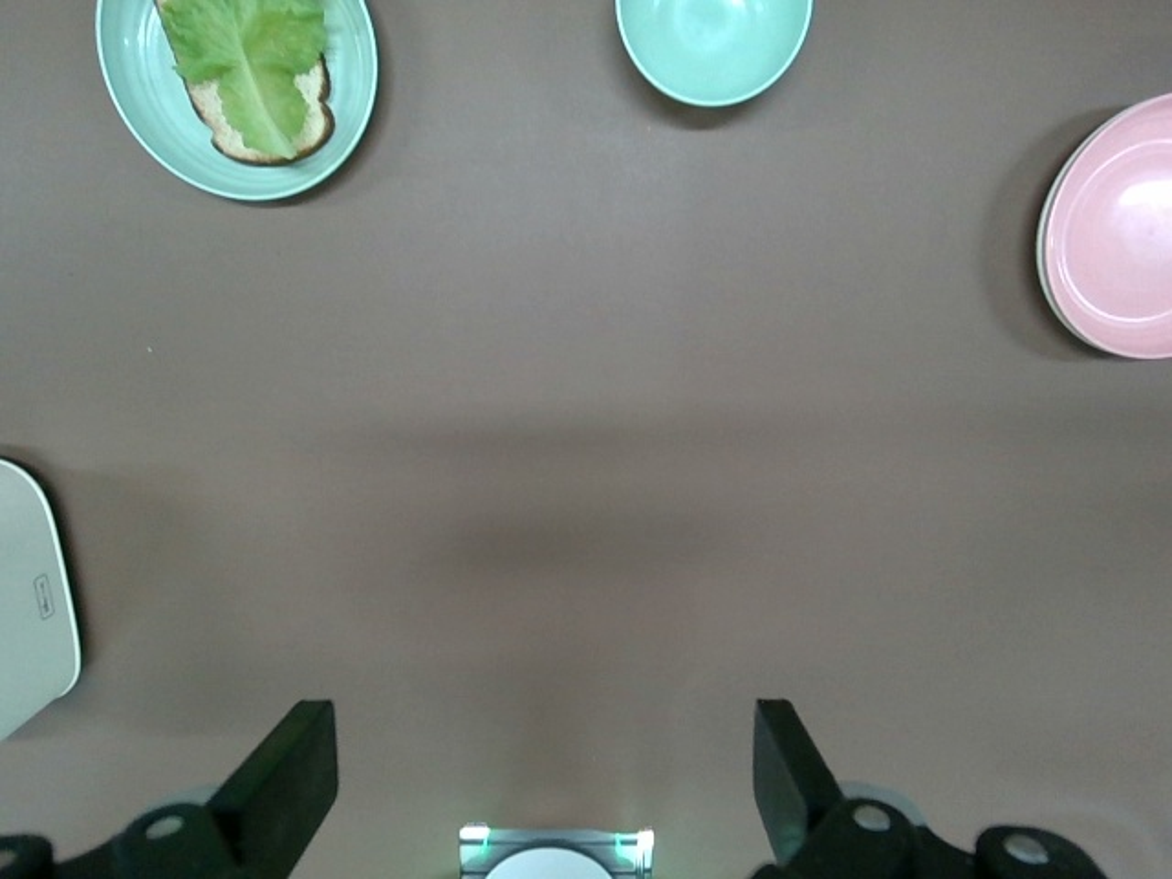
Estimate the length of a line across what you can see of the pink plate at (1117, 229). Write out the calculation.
Actual size ~ 17.1 cm
Edges: (1104, 125), (1104, 350)
Apparent size = 350 - 125 = 225 px
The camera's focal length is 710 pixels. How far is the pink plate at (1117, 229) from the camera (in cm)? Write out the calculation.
Depth = focal length * actual size / apparent size = 710 * 17.1 / 225 = 54.0 cm
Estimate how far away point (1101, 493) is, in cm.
62.5
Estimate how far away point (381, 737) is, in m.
0.68
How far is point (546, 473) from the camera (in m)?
0.61
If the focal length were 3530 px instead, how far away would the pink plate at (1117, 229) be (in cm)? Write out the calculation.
Depth = focal length * actual size / apparent size = 3530 * 17.1 / 225 = 268.3 cm
